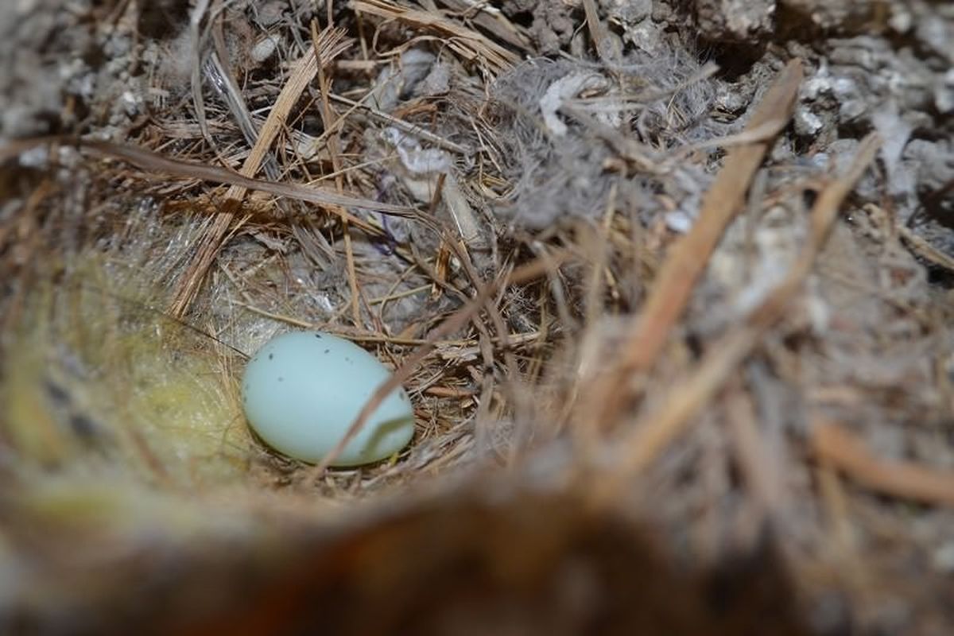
Input: Compute the real length of the speckled egg at (323, 400). In mm, please. No need to be exact. Digits only.
Output: 20
Input: Do you know how wide the speckled egg at (323, 400) is in mm? No need to be exact. Digits only.
Output: 14
Input: How far away does the speckled egg at (323, 400) sit from the point where this was shot in mm? No need to be exact. Digits only.
Output: 148
Input: Could you tell me how far apart the twig at (692, 251) and the speckled egg at (323, 400) really are in mm? No need to be exact. Digits only.
Output: 45
Input: distance from camera to the twig at (692, 251) in mm? No need to be exact. Digits only.
Output: 129
